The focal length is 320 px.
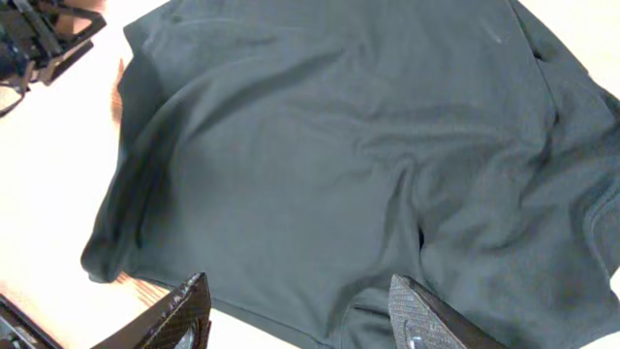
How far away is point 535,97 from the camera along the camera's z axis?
26.1cm

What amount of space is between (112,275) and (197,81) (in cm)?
26.5

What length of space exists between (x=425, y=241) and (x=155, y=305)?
0.855ft

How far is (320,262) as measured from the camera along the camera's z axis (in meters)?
0.32

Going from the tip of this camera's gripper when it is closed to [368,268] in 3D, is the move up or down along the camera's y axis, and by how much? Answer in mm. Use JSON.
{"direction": "down", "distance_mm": 56}

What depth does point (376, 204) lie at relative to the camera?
0.991 feet

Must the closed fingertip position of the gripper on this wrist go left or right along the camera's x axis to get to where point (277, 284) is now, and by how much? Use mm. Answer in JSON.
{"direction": "left", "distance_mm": 31}

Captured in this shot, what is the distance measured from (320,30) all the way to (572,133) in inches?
9.67

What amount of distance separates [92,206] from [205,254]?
201 millimetres

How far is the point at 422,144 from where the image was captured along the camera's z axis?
0.951 ft

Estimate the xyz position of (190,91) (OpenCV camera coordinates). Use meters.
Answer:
(-0.144, -0.101, 0.386)

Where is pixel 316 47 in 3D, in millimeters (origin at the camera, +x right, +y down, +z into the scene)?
(10, -132, 331)

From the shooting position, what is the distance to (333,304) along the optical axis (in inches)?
12.18

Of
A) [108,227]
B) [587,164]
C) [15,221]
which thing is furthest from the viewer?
[15,221]

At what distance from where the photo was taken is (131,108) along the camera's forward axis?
1.373 ft

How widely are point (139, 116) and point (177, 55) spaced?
3.77 inches

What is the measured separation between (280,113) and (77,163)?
1.077ft

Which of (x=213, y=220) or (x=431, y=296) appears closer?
(x=431, y=296)

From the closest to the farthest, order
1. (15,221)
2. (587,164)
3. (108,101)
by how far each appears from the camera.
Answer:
(587,164)
(108,101)
(15,221)

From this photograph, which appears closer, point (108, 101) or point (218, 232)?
point (218, 232)

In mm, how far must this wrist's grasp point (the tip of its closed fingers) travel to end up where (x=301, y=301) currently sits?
247

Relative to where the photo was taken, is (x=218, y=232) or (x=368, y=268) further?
(x=218, y=232)

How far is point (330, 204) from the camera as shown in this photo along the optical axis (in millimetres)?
317

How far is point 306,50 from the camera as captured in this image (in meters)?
0.34

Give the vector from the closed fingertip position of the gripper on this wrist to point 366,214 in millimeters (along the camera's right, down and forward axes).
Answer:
(58, 5, 210)

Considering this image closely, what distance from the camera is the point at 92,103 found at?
17.57 inches

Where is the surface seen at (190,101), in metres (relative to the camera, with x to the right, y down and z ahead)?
(-0.143, -0.089, 0.386)
